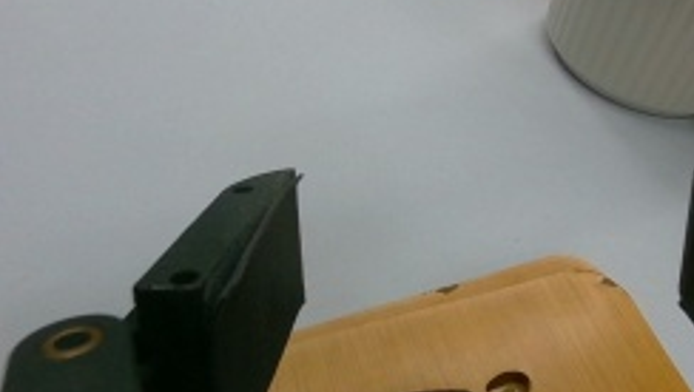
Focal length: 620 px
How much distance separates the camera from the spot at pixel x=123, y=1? 23.7 centimeters
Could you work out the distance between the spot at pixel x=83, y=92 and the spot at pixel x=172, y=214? 5.8 centimeters
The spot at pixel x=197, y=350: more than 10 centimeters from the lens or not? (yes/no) no
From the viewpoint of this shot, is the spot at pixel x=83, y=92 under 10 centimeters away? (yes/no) no
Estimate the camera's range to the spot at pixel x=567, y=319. 14.9 centimeters
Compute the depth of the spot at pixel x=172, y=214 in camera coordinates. 17.6 centimeters
